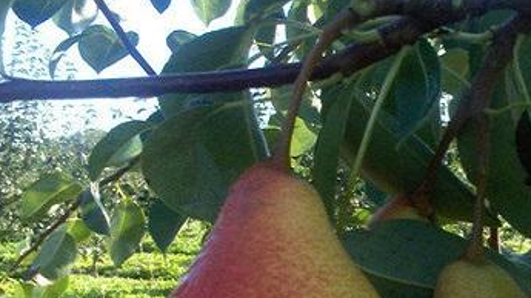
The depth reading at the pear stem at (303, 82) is 50 cm.
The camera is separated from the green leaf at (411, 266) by 57 cm.
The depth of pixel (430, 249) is 57 cm.
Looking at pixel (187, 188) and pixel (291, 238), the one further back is pixel (187, 188).
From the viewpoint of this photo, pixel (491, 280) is 55 cm away.
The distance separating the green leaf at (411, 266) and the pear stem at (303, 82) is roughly 9 cm.
